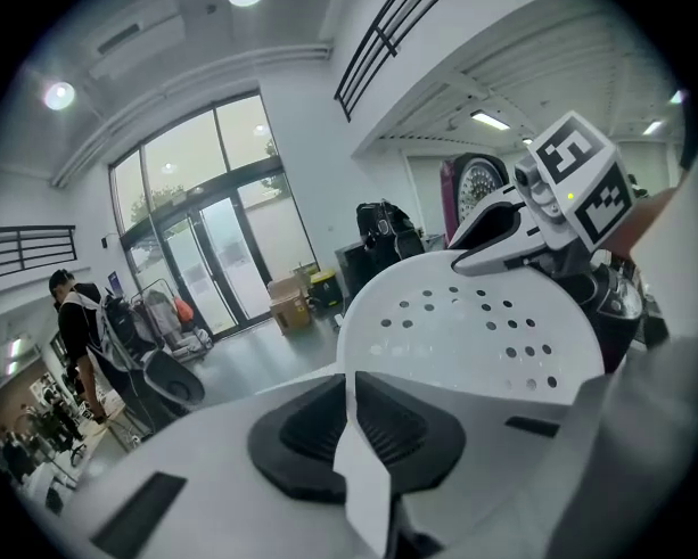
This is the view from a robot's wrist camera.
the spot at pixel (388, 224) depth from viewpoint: 1.57m
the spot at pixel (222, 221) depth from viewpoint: 2.51m
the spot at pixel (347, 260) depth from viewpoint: 2.28m
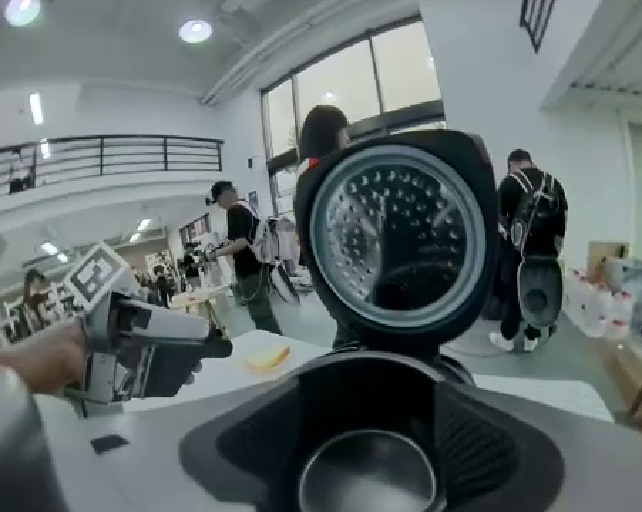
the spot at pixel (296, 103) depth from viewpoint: 3.91m
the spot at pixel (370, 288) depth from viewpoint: 0.29m
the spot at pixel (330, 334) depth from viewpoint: 2.50m
